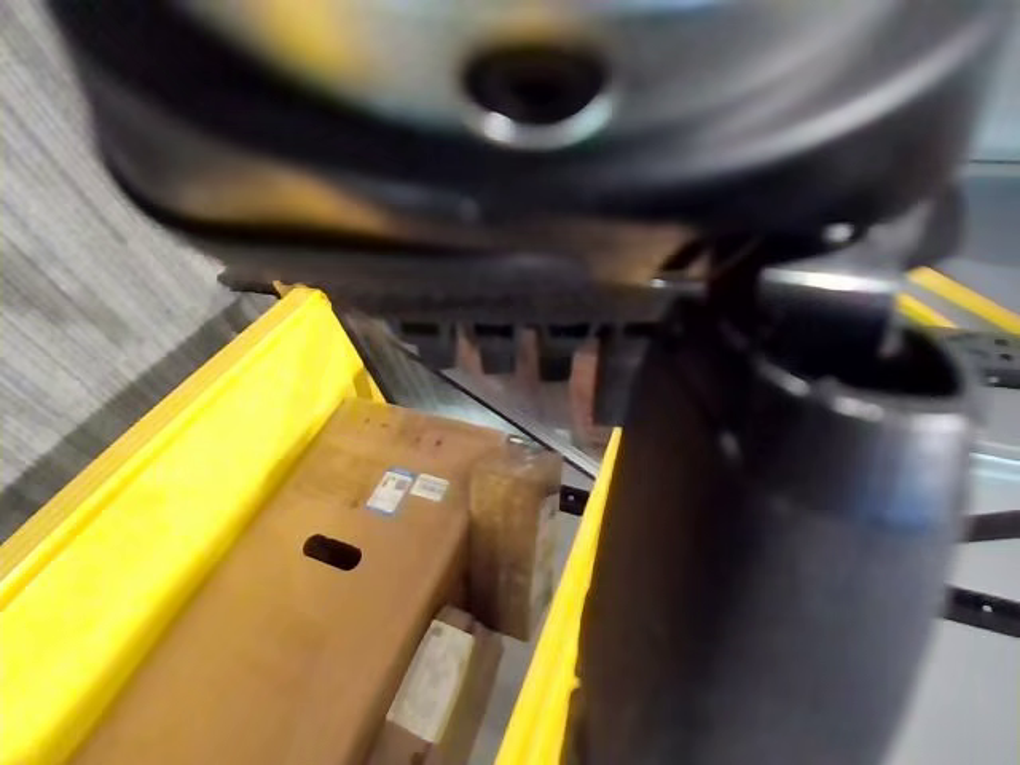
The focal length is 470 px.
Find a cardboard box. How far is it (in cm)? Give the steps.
Pixel: (437, 710)
Edges: (401, 682), (483, 715)
Span in the image = sqrt((483 - 401)^2 + (715 - 682)^2) = 88 px
Physical span ≈ 9.6 cm
Depth = focal length * physical span / span in the image = 470 * 9.6 / 88 = 51.3 cm
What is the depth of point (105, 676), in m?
0.509
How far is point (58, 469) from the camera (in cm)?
60.7
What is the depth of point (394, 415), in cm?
68.8
